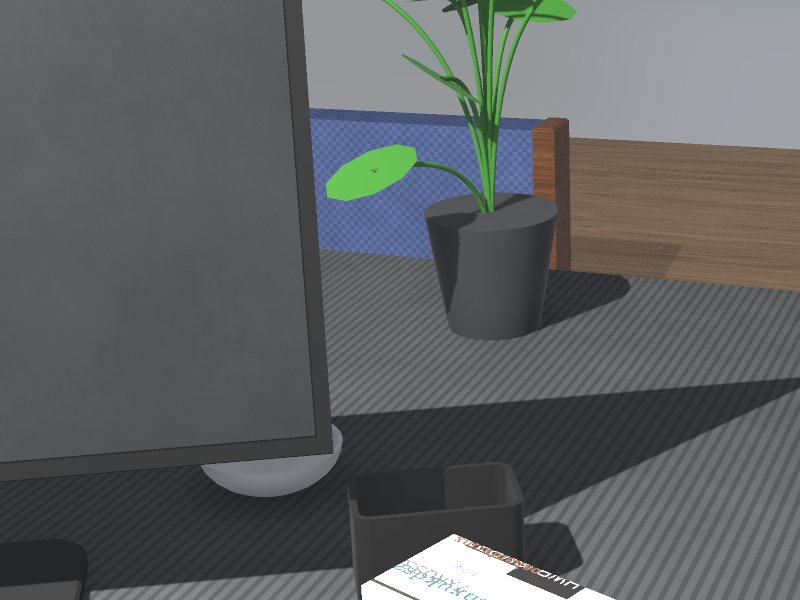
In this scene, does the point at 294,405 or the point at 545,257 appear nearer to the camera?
the point at 294,405

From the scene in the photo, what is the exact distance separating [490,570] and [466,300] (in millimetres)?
498

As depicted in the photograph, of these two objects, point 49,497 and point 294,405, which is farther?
point 49,497

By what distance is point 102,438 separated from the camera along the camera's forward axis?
81.0 centimetres

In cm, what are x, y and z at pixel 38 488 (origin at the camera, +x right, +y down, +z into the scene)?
(-23.3, 12.1, 101.0)

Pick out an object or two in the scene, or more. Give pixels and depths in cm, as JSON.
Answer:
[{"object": "bin", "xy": [429, 528], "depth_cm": 83.6}]

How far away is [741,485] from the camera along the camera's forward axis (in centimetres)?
96.5

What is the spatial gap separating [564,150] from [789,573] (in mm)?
1522

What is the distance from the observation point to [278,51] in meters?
0.753

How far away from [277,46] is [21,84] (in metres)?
0.123

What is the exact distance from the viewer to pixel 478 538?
841 millimetres

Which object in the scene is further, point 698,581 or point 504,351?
point 504,351

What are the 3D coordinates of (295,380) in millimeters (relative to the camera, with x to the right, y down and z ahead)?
(-54, 42, 810)

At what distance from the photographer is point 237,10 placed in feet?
2.443

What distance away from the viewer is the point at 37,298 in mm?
782

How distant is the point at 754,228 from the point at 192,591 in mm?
3863

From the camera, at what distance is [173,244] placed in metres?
0.780

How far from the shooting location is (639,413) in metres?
1.074
